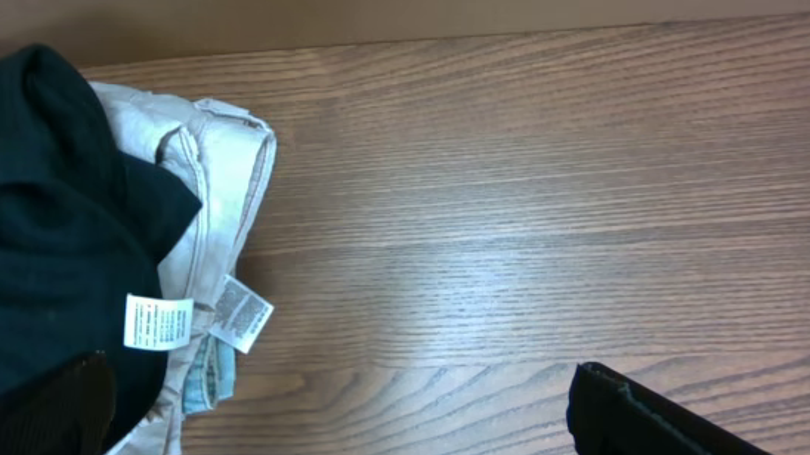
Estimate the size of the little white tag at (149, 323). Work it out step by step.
True size ≈ 3.0 cm
Endpoints: (126, 321), (189, 327)
Apparent size = √((189 - 126)² + (327 - 321)²) = 63 px
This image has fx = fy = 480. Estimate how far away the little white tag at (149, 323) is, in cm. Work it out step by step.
Depth = focal length × true size / apparent size = 480 × 3.0 / 63 = 22.9 cm
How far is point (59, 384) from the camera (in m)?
0.078
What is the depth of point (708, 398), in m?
0.329
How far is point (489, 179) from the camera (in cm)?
36.2
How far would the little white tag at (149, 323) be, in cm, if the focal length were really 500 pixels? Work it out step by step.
Depth = focal length × true size / apparent size = 500 × 3.0 / 63 = 23.8 cm
